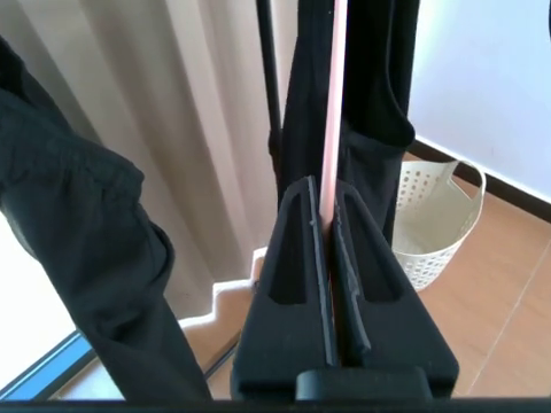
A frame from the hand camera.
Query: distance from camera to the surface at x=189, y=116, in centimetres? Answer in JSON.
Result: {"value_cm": 80.5}
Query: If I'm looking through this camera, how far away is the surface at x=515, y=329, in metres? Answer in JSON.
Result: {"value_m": 1.145}
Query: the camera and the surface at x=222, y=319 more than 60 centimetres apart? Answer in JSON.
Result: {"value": true}
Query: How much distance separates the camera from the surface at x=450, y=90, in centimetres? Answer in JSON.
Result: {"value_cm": 134.7}
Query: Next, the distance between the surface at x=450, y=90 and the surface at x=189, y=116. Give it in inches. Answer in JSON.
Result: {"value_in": 40.3}
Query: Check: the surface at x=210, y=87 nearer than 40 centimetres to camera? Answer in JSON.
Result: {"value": false}
